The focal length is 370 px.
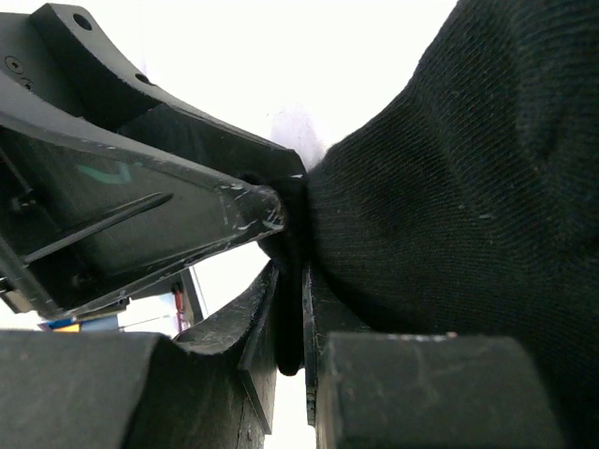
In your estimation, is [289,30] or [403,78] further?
[289,30]

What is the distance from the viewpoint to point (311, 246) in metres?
0.132

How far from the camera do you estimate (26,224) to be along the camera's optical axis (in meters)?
0.115

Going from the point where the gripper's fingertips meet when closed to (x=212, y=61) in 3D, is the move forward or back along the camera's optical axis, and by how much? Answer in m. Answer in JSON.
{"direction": "forward", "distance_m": 0.079}

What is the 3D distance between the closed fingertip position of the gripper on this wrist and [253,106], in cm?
8.5

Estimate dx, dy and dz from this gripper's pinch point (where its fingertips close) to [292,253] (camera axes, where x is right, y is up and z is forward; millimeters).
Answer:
(0, 8, -19)

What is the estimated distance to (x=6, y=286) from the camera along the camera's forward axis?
11.7cm

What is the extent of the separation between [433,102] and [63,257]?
0.410ft

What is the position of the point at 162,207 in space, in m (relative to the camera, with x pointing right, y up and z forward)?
(-0.044, 0.005, 0.112)

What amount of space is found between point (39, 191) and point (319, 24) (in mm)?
105

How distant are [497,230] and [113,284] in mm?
116

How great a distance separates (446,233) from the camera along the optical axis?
0.262ft

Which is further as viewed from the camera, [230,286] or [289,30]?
[230,286]

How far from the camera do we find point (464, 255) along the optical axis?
0.251 ft

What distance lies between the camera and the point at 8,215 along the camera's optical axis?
111mm

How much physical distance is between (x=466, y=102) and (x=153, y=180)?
0.282 feet

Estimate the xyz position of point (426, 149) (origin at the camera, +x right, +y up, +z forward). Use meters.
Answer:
(0.027, 0.017, 0.083)

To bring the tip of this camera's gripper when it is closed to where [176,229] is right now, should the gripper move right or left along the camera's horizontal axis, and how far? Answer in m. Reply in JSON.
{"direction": "left", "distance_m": 0.036}

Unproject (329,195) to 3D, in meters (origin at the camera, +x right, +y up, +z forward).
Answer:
(0.007, 0.008, 0.117)

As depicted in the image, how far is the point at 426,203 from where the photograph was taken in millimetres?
85

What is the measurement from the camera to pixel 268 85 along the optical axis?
163 millimetres

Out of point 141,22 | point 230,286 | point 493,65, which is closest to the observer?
point 493,65

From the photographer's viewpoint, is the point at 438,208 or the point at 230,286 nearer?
the point at 438,208

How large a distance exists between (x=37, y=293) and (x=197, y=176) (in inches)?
2.57

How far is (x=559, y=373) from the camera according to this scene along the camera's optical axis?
0.215 ft

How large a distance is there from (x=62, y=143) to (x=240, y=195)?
51 mm

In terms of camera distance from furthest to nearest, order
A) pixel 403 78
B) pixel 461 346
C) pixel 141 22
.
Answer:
pixel 141 22 > pixel 403 78 > pixel 461 346
